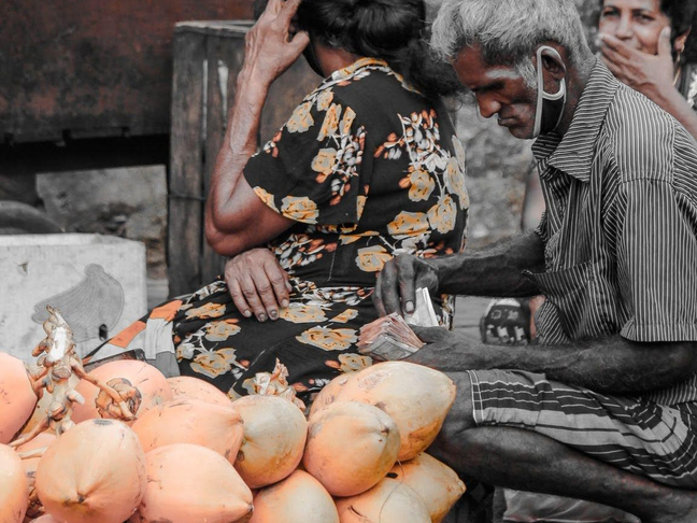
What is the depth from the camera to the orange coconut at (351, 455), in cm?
442.5
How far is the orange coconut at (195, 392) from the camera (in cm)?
451.5
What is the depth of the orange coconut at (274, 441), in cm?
438.9
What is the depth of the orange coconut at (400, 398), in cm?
454.3
